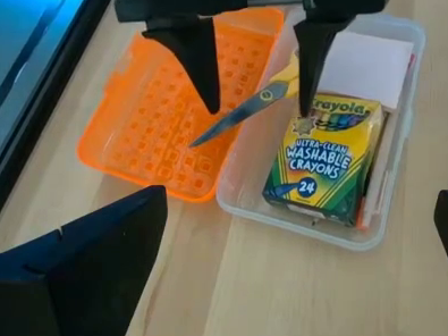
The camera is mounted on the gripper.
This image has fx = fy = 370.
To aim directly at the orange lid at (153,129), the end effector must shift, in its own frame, down.
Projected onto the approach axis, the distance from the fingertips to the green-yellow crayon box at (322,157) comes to 0.169 metres.
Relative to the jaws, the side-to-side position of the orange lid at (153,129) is 0.126 metres to the left.
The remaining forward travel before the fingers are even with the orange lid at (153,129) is 0.252 metres.
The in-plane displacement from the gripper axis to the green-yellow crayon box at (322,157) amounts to 0.031 metres to the right and 0.052 metres down.
